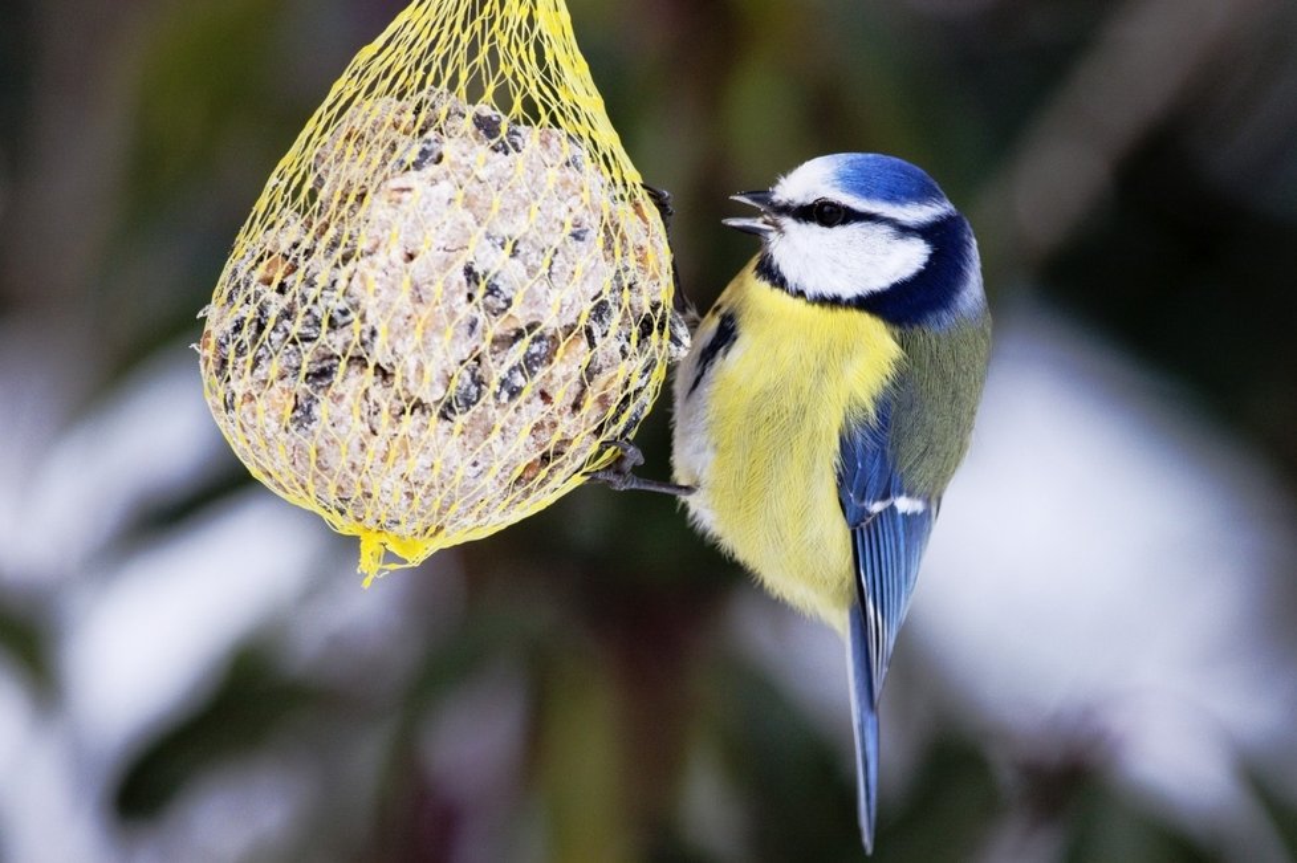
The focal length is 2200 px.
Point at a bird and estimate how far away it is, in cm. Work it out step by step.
Pixel: (836, 402)
Edge pixels: (857, 153), (862, 842)
Apparent span = sqrt((862 - 857)^2 + (842 - 153)^2) = 689 px
Actual span ≈ 10.8 cm
Depth = focal length * actual span / apparent span = 2200 * 10.8 / 689 = 34.5 cm
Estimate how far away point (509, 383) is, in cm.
29.1
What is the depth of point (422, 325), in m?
0.286
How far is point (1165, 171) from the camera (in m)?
0.447
